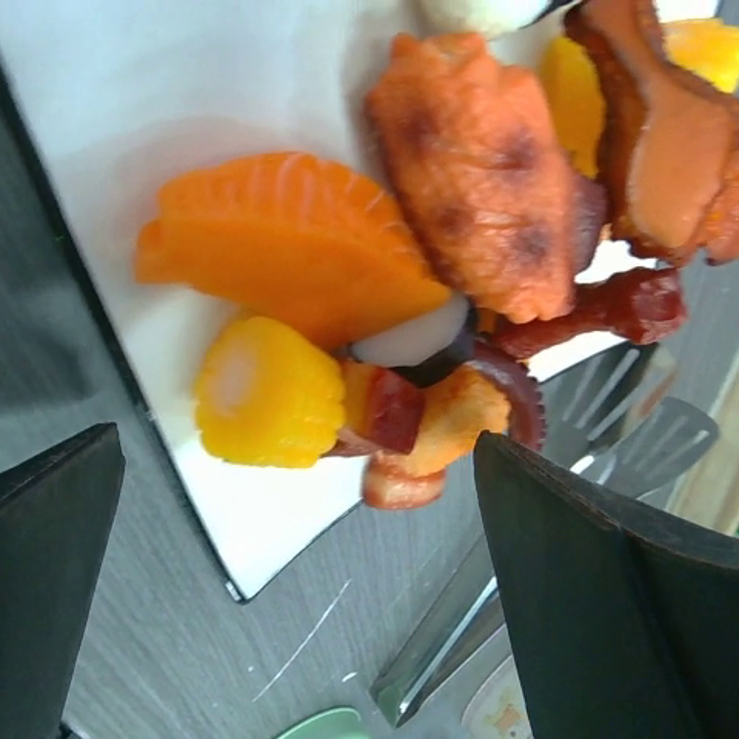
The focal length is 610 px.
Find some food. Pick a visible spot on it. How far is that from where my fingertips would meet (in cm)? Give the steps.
Where the fingertips would meet: at (296, 440), depth ≈ 14.9 cm
Food: at (428, 231), depth ≈ 14.5 cm
Ahead = object depth − fingertip depth = 14.5 − 14.9 = -0.4 cm
Right of the fingertips ≈ 3.2 cm
Down from the fingertips ≈ -5.1 cm
Straight-line distance = √(ahead² + right² + down²) = √((-0.4)² + 3.2² + (-5.1)²) = 6.0 cm
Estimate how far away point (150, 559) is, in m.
0.203
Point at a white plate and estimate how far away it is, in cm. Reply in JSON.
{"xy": [105, 93], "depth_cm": 11.2}
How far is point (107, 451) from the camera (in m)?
0.138
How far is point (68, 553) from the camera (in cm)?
11.5
